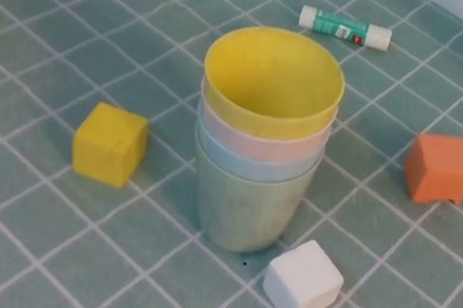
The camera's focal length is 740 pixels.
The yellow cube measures 48 millimeters across.
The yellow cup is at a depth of 440 millimeters.
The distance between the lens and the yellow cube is 488 millimeters.
